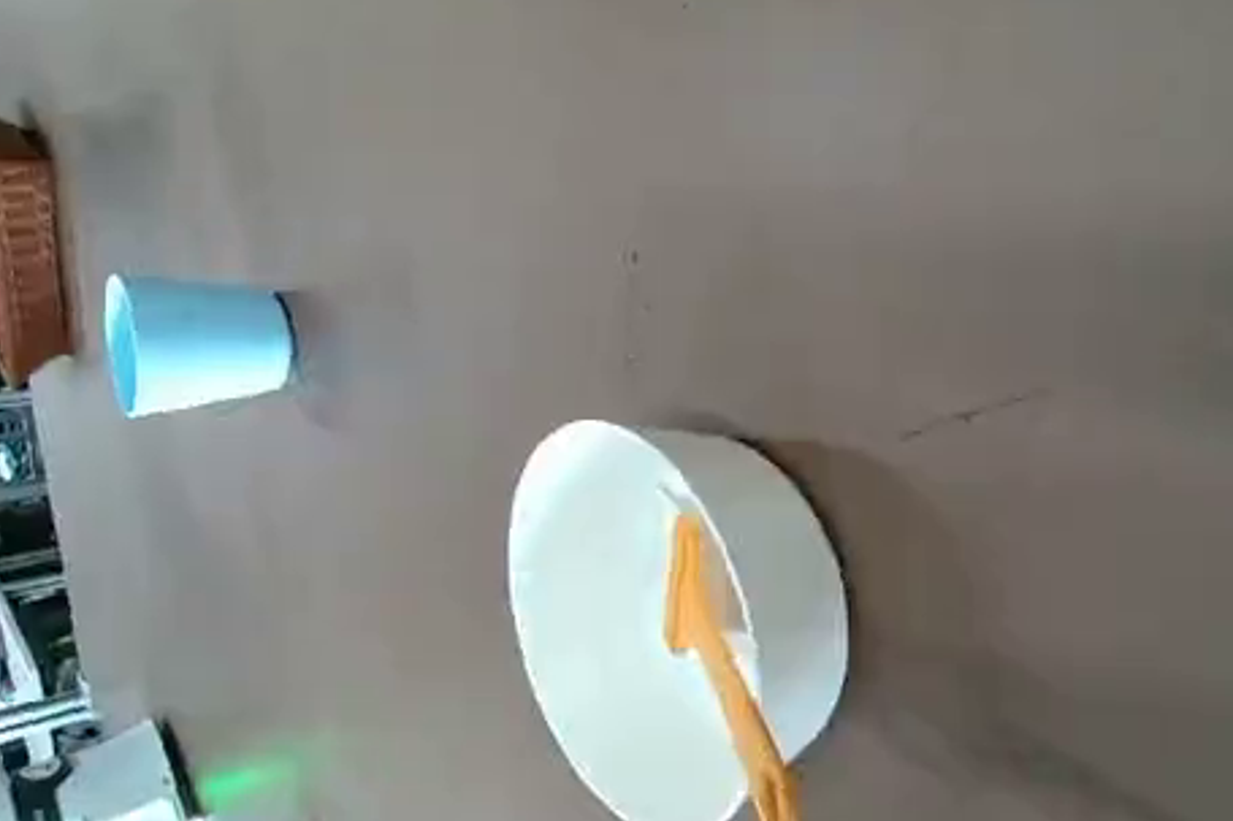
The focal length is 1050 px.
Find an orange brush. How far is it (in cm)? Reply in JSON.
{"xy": [692, 621], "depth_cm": 30.5}
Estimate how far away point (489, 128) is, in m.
0.391
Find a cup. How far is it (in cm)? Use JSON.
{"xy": [185, 342], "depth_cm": 54.5}
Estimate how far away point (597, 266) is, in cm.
35.3
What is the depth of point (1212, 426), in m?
0.203
